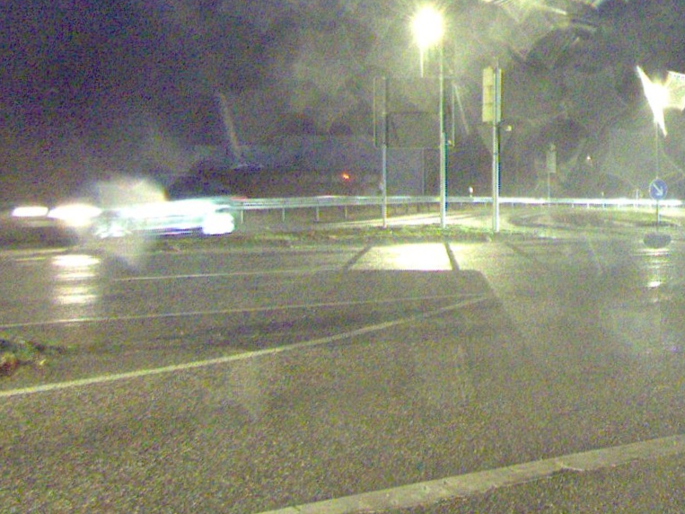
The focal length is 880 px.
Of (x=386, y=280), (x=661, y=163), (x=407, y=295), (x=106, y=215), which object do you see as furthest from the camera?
(x=661, y=163)

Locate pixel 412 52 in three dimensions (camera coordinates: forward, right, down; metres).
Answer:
(19.22, 1.51, -4.29)

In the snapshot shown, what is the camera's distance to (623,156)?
79.1 feet

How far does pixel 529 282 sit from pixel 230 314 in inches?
146

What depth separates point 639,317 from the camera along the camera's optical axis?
824 cm

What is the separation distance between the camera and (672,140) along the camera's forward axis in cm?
2364

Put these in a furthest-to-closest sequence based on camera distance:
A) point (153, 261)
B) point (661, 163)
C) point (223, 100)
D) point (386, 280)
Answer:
point (223, 100) → point (661, 163) → point (153, 261) → point (386, 280)

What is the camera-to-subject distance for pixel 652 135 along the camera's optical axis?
78.1 feet

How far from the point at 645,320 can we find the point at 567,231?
31.3ft

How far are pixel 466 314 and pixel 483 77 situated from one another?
36.4ft

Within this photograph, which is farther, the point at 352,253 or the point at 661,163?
the point at 661,163

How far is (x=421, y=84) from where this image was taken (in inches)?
768

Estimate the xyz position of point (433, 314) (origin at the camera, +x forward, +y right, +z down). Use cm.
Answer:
(857, 88, 53)

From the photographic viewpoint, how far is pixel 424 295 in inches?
376

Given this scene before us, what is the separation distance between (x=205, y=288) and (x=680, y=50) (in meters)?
17.9

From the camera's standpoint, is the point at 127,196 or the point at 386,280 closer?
the point at 386,280

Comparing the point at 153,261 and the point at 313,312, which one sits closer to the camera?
the point at 313,312

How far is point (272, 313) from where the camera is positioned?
874 centimetres

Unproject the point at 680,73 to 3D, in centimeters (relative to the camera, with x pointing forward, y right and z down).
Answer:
(2328, 940, -490)

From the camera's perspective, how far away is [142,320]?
8.55 meters

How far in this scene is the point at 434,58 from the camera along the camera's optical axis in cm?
1951

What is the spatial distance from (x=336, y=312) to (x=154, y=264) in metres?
4.76

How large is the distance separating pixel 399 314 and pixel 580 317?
5.65ft
